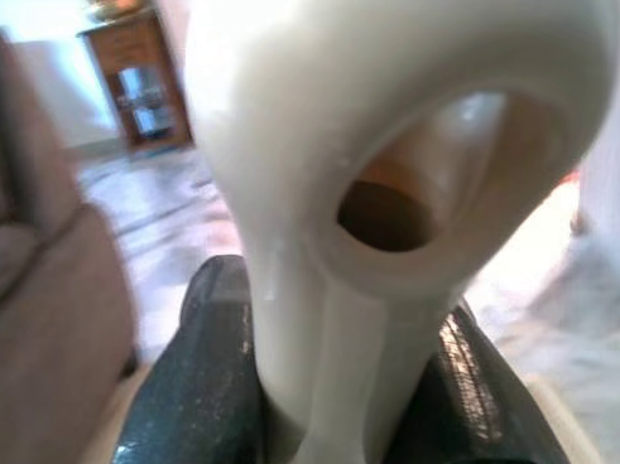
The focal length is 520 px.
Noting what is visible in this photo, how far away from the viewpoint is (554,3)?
1.91 inches

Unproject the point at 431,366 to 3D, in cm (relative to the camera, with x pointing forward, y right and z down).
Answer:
(6.8, 1.6, 1.8)

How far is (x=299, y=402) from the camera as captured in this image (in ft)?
0.203

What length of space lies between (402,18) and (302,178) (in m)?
0.018

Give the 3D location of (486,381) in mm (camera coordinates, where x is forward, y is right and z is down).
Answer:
(65, 22, 19)

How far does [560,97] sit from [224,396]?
0.162ft

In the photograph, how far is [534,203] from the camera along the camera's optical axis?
63 millimetres

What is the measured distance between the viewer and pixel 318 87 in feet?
0.160

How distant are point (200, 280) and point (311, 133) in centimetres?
5.3

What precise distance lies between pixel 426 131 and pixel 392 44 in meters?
0.013

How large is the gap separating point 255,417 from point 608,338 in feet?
4.003

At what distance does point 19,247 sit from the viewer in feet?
2.909

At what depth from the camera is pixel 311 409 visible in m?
0.062

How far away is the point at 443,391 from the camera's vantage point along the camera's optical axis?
64mm

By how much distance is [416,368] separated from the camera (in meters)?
0.061

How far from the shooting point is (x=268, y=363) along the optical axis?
61mm

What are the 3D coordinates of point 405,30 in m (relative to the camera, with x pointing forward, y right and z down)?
(0.047, 0.009, -0.018)
